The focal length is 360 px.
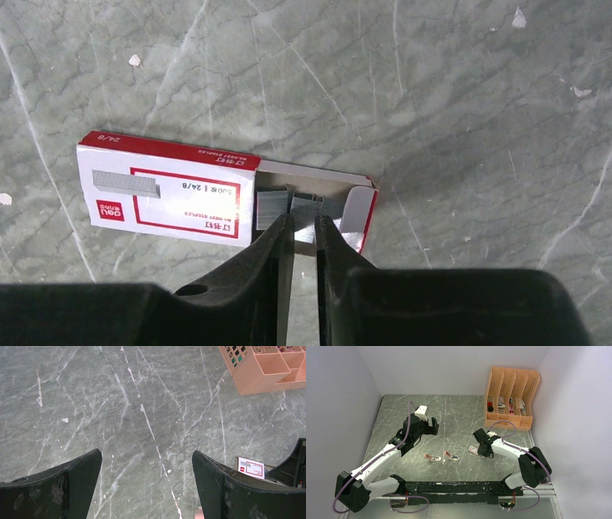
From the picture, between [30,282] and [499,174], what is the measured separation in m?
0.234

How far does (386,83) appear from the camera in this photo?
130 mm

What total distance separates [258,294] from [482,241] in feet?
0.396

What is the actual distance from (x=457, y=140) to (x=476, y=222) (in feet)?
0.130

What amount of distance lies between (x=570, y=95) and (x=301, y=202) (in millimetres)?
106

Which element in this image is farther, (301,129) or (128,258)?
(128,258)

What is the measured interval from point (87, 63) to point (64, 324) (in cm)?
13.2

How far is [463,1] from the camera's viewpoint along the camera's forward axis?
4.56 inches

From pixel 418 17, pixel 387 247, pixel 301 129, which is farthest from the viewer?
pixel 387 247

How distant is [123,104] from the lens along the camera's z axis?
0.143 m

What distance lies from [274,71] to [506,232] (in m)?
0.118

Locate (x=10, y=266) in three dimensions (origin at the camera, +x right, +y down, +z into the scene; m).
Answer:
(-0.151, 0.048, 0.188)

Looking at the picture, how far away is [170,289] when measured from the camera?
0.185 meters

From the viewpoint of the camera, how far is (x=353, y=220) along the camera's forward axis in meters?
0.147

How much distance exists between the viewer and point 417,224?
0.155 meters

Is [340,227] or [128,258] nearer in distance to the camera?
[340,227]

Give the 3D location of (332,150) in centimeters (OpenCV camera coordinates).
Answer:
(1.0, -0.9, 14.3)

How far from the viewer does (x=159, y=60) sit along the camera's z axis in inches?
5.27

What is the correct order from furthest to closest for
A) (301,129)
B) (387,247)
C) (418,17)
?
(387,247) → (301,129) → (418,17)

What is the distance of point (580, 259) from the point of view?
0.510 ft

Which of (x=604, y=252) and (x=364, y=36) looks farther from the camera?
(x=604, y=252)

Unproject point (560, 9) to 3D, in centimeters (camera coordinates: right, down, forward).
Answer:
(8.2, -5.3, 11.4)

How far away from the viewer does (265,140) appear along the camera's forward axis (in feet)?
0.472
